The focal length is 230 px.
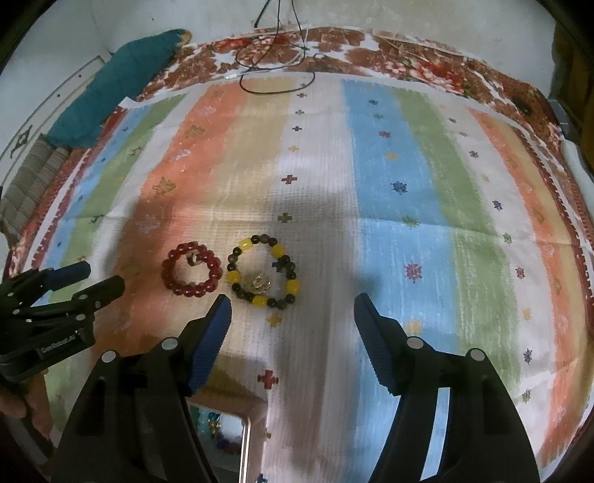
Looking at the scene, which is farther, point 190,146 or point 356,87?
point 356,87

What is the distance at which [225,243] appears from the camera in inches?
9.73

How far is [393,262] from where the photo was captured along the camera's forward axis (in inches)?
8.69

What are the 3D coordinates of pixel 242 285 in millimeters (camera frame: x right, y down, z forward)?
(-54, 43, 223)

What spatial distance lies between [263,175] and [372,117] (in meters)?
0.227

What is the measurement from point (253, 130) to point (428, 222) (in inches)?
11.51

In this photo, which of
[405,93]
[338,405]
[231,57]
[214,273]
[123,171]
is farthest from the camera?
[231,57]

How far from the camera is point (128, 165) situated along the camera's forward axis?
33.2 cm

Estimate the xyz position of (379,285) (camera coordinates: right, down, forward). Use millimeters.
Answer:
(81, 42, 211)

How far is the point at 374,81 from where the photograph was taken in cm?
41.8

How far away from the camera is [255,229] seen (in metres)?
0.250

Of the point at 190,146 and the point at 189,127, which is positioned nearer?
the point at 190,146

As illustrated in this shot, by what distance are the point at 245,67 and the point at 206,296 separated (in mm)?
592

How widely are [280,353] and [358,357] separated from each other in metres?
0.072

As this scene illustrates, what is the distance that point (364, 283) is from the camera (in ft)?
0.699

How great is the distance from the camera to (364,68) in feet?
1.485

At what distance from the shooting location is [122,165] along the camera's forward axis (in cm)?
33.6
